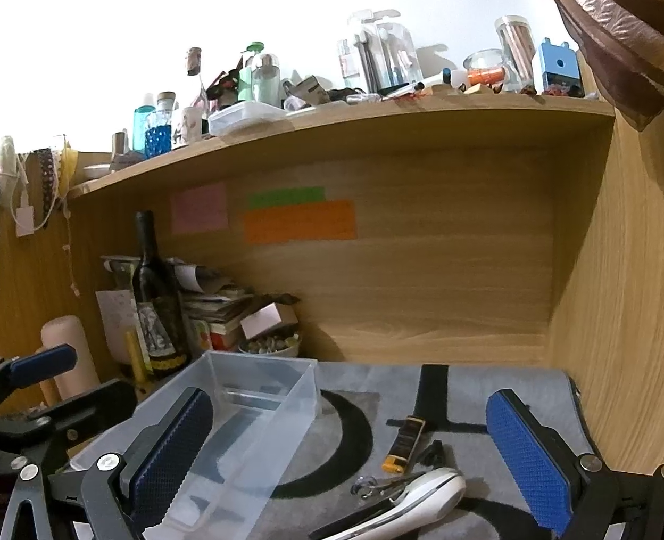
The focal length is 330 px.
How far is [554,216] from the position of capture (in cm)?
41.9

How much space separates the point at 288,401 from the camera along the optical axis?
1.003 feet

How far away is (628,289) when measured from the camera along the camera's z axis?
0.213 m

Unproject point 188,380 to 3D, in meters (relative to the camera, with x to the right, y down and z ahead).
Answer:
(-0.184, 0.135, 0.372)

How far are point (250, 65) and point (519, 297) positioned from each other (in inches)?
22.57

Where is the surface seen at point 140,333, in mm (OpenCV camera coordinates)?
(-336, 103, 498)

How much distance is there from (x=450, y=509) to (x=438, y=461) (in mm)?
74

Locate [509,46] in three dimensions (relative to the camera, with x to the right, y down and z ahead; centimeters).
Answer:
(24.7, -33.4, 34.2)

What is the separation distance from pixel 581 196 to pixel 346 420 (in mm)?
410

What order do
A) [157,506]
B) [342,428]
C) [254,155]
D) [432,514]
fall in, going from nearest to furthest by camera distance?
[157,506], [432,514], [342,428], [254,155]

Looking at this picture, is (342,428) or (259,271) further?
(259,271)

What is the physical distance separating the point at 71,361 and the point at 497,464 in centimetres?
39.2

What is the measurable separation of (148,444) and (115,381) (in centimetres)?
6.2

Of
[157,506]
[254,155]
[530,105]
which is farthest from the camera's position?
[254,155]

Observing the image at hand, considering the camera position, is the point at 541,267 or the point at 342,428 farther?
the point at 541,267

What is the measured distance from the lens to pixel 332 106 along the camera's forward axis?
11.37 inches

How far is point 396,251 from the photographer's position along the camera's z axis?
20.37 inches

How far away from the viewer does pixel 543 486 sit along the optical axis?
2.29 inches

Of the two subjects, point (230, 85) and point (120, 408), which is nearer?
point (120, 408)

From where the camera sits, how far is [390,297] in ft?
1.751

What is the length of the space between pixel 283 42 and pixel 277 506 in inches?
27.81

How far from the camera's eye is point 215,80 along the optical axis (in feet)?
1.563

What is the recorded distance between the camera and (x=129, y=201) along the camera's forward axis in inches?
23.72
